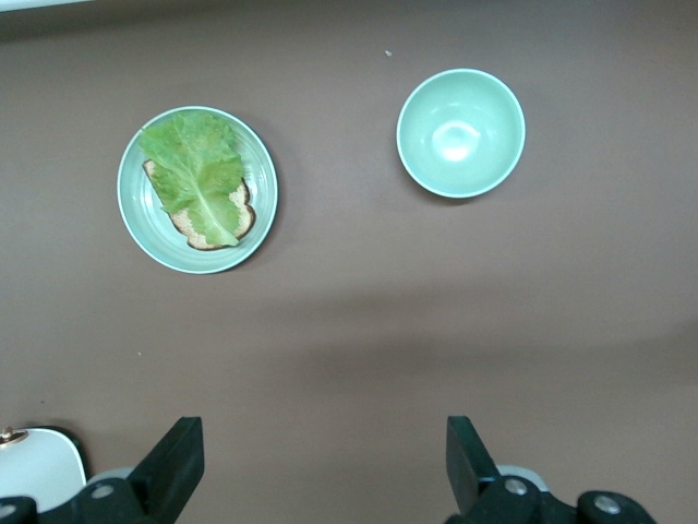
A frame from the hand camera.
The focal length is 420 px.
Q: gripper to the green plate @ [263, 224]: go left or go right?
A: left
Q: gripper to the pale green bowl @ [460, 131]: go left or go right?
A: right
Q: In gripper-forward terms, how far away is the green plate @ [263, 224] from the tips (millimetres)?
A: About 360 millimetres, forward only.
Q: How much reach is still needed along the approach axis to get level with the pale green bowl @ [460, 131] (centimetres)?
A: 34.2 centimetres more.
